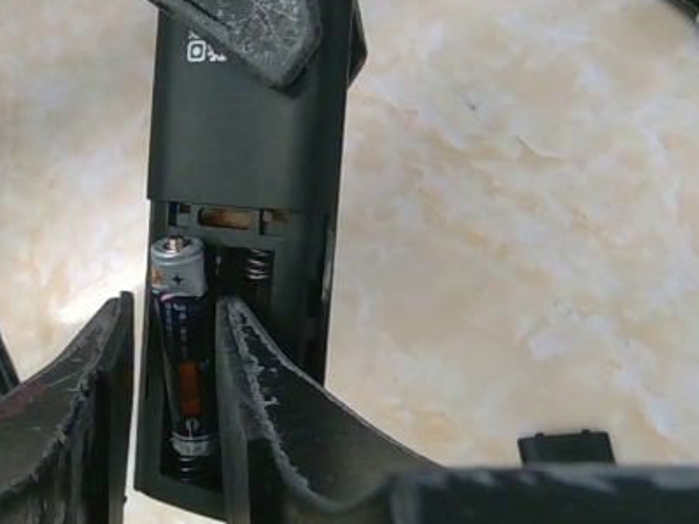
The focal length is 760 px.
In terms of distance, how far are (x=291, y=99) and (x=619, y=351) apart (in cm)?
30.2

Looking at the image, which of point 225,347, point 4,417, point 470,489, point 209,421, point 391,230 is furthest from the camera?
point 391,230

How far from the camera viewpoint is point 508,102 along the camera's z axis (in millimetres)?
440

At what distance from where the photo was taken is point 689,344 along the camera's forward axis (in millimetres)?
394

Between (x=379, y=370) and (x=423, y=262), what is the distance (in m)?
0.06

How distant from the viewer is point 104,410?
0.10 m

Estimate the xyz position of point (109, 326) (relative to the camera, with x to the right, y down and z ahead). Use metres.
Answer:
(-0.039, 0.011, 0.120)

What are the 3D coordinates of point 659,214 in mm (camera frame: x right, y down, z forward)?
(151, -25, 414)

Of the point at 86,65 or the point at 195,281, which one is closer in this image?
the point at 195,281

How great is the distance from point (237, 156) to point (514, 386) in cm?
28.4

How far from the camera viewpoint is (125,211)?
0.44 metres

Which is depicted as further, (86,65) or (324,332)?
(86,65)

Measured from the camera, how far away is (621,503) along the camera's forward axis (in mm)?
37

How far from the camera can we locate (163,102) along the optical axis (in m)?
0.14

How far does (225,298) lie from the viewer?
14.0 cm

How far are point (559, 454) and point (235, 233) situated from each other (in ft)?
0.91

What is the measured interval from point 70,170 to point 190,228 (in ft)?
1.12

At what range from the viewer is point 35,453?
7.4 cm

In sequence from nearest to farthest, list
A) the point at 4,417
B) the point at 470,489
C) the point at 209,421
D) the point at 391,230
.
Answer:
the point at 470,489 → the point at 4,417 → the point at 209,421 → the point at 391,230

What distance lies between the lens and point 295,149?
0.13 meters

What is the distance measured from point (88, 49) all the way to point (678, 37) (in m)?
0.35

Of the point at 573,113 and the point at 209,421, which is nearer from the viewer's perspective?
the point at 209,421

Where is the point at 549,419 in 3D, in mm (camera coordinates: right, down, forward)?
(90, 73, 387)
